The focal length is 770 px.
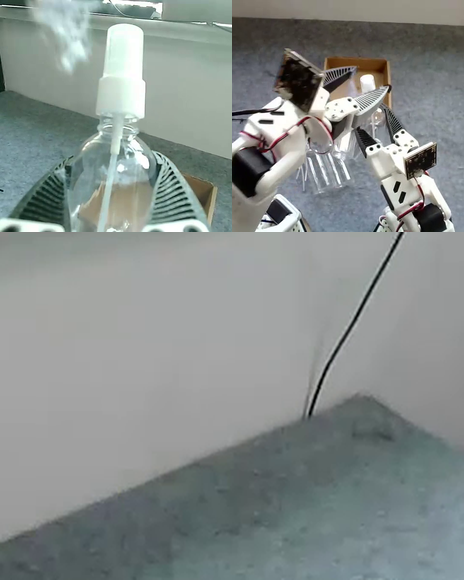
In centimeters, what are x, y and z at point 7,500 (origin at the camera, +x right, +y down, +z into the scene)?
(-16.8, 7.0, 56.1)

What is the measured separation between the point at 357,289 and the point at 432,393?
0.226 m

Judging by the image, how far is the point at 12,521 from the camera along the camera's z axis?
57.1cm

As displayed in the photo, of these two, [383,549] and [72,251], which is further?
[383,549]

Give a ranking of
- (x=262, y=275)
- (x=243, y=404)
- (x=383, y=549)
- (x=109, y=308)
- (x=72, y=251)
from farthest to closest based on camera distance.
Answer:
(x=243, y=404) → (x=262, y=275) → (x=383, y=549) → (x=109, y=308) → (x=72, y=251)

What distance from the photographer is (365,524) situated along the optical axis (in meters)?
0.627

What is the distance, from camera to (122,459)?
0.626m

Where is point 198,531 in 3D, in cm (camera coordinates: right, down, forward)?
(-2.5, 9.8, 60.3)

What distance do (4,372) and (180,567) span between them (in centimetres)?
19.1

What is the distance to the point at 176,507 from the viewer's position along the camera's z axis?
62.8 centimetres

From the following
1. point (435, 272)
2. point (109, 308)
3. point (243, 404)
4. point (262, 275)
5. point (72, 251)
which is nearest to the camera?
point (72, 251)

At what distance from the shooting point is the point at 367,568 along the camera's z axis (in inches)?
22.77

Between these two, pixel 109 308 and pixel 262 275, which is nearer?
pixel 109 308

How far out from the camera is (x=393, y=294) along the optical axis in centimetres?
78.5

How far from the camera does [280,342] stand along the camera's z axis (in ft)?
2.304

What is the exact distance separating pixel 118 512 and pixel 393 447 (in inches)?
10.59

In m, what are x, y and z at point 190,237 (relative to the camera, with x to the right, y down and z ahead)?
(-0.031, -0.121, 0.580)

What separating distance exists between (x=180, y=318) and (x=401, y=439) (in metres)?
0.261

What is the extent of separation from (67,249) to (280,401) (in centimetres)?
29.1

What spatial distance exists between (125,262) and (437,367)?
1.527 feet

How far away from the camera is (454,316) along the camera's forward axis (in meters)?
0.879

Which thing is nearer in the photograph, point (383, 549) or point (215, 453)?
point (383, 549)

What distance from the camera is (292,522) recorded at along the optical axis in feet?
2.039
